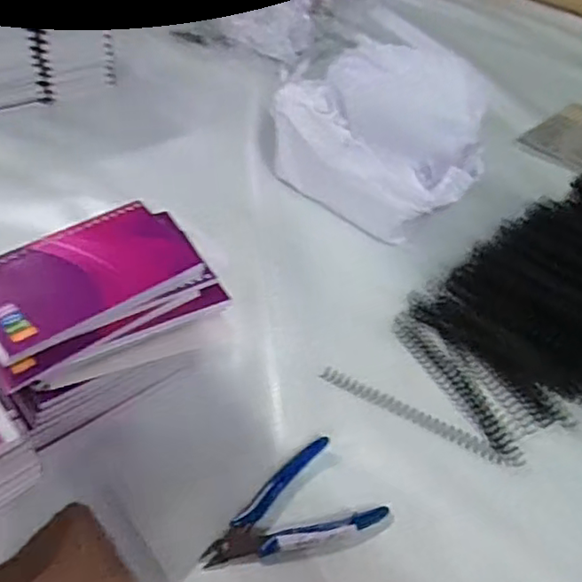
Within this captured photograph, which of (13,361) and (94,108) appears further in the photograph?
(94,108)

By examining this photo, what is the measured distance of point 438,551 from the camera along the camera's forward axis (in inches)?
16.11

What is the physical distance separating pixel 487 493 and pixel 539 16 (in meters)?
1.089

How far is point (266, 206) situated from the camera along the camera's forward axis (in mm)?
688

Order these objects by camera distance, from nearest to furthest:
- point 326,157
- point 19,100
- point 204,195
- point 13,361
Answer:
point 13,361 → point 326,157 → point 204,195 → point 19,100

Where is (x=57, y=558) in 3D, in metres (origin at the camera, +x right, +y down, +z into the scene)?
(-0.141, 0.161, 0.372)

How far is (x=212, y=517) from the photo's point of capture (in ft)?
1.390

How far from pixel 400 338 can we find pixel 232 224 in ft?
0.741

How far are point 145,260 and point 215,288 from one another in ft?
0.167

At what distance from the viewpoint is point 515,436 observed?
0.474 metres

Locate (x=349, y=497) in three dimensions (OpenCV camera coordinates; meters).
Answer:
(0.041, 0.146, 0.436)

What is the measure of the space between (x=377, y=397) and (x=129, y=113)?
0.548m

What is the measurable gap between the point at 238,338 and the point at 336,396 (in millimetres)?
105

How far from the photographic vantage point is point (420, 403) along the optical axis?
0.493m

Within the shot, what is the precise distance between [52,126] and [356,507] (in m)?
0.625

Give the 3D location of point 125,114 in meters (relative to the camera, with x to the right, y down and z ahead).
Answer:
(-0.221, -0.236, 0.827)

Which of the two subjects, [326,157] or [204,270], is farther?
[326,157]

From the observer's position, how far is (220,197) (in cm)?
70.1

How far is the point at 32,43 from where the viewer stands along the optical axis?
30.44 inches

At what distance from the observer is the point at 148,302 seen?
1.268 ft

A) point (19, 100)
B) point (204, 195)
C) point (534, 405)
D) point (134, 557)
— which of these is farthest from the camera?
point (19, 100)

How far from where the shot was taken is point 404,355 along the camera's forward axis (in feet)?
1.734

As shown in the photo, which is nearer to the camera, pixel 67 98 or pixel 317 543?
pixel 317 543
